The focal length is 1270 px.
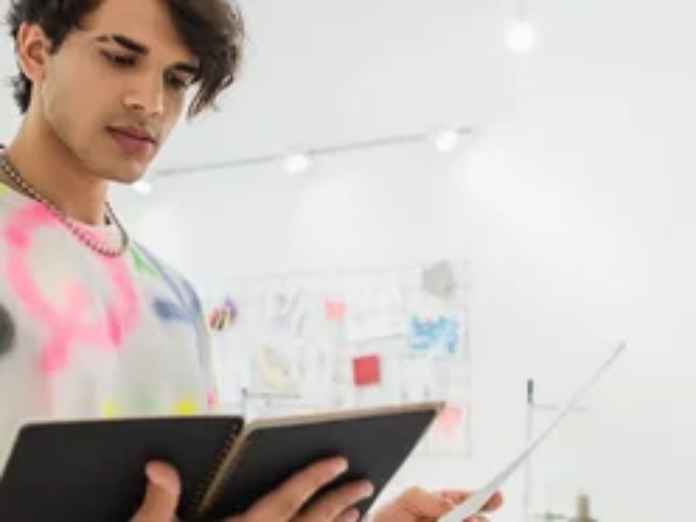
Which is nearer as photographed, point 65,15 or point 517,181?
point 65,15

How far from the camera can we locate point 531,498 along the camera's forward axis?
148 inches

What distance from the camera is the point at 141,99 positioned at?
0.92 meters

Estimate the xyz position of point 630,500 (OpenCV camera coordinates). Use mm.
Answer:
(786, 671, 3619)

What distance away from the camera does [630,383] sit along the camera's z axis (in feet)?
12.1

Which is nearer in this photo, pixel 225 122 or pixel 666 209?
pixel 666 209

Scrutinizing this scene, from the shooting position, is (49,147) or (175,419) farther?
(49,147)

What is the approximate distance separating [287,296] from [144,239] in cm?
77

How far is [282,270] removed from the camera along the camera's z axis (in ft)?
14.4

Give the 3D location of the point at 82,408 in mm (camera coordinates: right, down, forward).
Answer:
(-173, 96, 820)

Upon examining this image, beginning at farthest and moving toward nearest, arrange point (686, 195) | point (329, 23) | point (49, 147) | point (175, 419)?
point (329, 23) > point (686, 195) > point (49, 147) > point (175, 419)

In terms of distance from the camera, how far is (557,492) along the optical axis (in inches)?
146

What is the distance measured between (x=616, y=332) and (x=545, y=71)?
842 millimetres

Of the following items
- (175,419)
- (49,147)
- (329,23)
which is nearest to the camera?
(175,419)

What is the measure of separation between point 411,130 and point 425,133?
56 millimetres

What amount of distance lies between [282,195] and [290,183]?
2.0 inches

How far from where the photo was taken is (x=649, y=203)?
3.73 m

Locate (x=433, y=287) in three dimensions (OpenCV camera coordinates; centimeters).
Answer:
(27, 8, 404)

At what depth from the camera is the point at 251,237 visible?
4.51 metres

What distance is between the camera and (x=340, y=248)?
4.27 m

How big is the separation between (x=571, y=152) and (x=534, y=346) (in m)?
0.59

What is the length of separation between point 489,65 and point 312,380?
1.18 meters

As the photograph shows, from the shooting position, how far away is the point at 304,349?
14.1 feet
